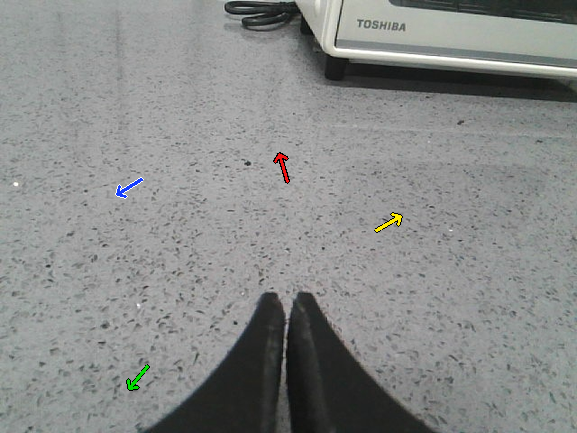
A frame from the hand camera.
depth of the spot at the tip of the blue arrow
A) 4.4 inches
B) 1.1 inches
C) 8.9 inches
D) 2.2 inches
C

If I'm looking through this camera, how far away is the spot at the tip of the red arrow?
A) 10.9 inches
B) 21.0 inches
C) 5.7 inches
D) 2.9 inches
A

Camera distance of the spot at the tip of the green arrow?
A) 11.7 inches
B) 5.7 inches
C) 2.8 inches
B

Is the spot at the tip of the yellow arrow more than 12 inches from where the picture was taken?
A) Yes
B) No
B

